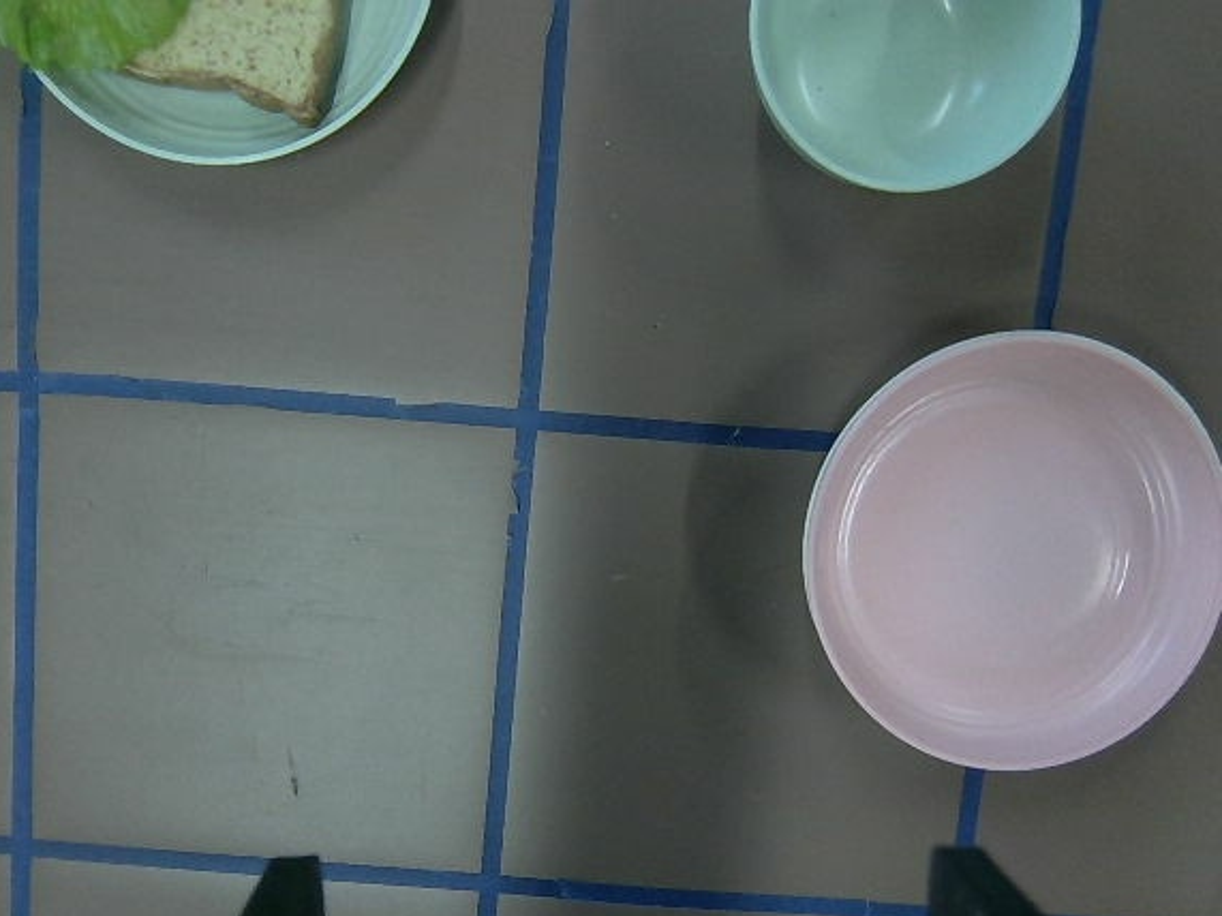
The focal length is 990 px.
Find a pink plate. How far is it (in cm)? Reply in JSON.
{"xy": [1015, 525], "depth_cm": 48.6}
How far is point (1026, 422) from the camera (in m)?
0.48
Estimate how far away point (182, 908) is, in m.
0.52
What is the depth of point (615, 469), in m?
0.49
